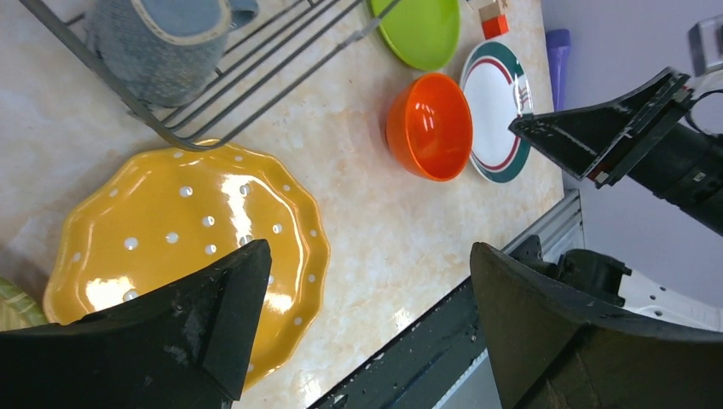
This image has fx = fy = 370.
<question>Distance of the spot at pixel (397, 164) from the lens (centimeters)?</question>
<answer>42.3 centimeters</answer>
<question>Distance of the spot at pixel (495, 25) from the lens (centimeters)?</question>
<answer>51.7 centimeters</answer>
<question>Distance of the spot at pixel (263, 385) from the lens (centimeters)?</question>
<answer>32.1 centimeters</answer>
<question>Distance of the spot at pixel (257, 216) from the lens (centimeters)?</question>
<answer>30.3 centimeters</answer>
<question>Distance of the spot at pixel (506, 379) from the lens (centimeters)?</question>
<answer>10.9 centimeters</answer>
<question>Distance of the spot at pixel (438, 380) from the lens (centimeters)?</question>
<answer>47.3 centimeters</answer>
